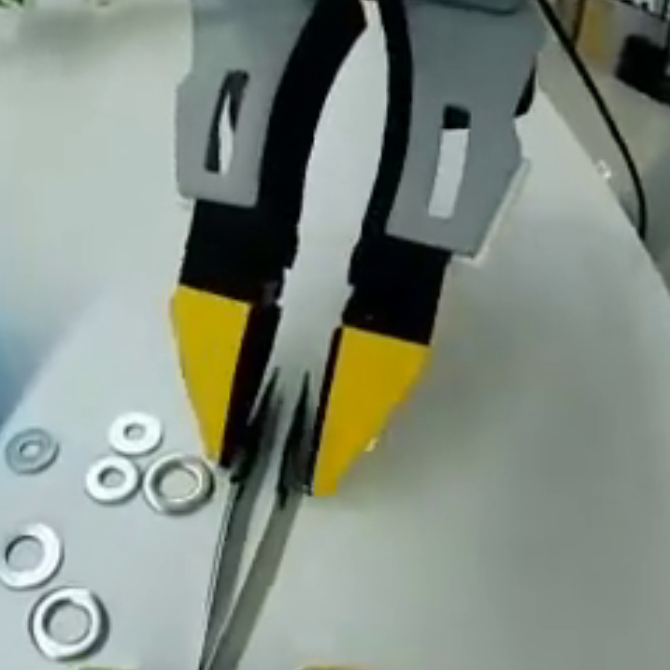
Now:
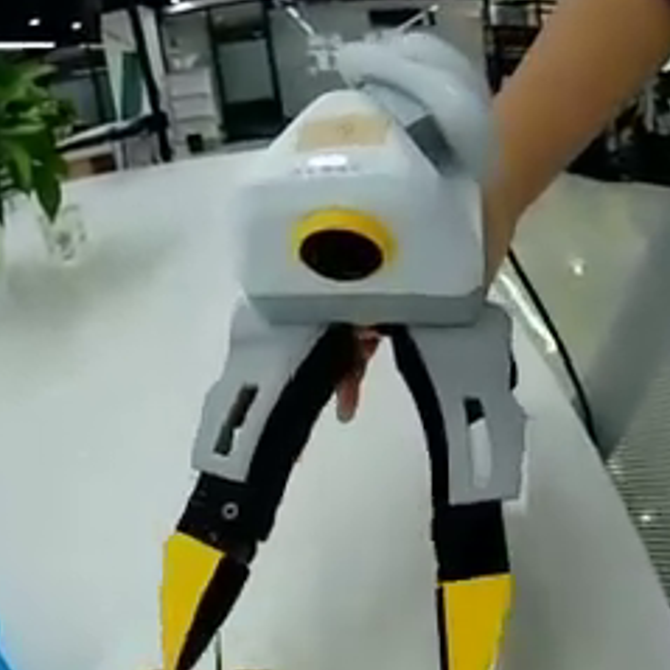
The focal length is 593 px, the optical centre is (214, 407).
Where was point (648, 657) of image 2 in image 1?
out of view
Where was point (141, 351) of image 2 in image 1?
[173, 72]
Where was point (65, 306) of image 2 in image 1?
[95, 39]
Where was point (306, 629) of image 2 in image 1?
[338, 306]
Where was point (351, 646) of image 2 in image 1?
hidden
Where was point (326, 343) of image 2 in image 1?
moved
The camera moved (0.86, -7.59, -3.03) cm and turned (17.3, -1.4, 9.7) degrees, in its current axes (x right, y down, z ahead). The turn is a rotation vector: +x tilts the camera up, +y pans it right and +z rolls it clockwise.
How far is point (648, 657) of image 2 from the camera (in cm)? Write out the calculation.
In image 1: out of view, so can't triangulate
Depth ~ 18.0 cm
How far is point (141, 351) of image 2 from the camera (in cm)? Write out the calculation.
In image 1: (173, 72)
Lens distortion: too large to triangulate
Depth ~ 51.5 cm
